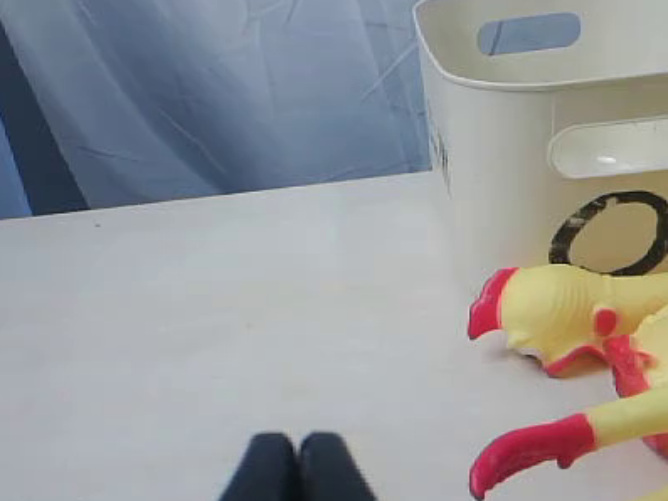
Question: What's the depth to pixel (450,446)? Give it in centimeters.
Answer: 39.6 centimeters.

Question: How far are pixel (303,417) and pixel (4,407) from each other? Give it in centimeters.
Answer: My estimate is 17.4 centimeters.

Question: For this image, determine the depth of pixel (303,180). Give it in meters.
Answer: It's roughly 0.901 meters from the lens.

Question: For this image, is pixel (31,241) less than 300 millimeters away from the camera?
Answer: no

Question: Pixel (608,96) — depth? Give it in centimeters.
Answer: 38.5 centimeters.

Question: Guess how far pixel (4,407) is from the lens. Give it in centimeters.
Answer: Pixel (4,407) sits about 46.0 centimeters away.

